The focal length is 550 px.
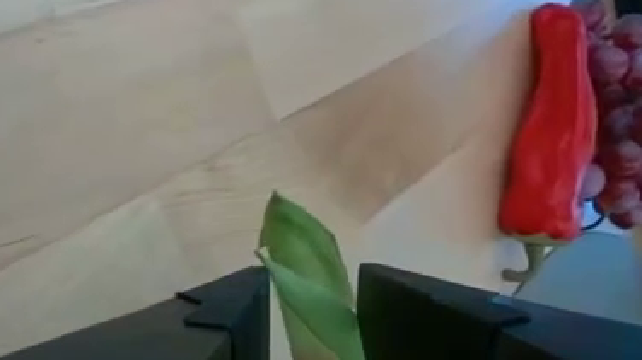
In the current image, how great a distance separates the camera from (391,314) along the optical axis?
3.69 inches

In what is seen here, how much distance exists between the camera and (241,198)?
166mm

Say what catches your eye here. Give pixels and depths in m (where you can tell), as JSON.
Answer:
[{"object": "green leaf", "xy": [303, 255]}, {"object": "chili", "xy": [547, 125], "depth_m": 0.283}]

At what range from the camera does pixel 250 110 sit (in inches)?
6.73

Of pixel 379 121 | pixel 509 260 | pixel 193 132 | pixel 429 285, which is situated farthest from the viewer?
pixel 509 260

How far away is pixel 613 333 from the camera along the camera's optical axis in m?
0.064

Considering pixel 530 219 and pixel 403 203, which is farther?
pixel 530 219

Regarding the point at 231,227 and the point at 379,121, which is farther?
the point at 379,121

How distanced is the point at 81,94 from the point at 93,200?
0.026 m

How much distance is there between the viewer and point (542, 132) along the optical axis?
0.282 m

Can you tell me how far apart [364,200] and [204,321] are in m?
0.149

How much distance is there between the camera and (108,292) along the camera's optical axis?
0.131m

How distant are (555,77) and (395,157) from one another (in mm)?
117

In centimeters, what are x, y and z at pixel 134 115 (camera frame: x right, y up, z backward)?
(-4.9, 1.7, -14.0)

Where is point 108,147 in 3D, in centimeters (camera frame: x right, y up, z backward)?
(-5.3, 0.8, -13.4)

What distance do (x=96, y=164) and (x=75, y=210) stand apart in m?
0.013

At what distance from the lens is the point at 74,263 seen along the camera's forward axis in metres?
0.125

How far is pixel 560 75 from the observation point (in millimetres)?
293
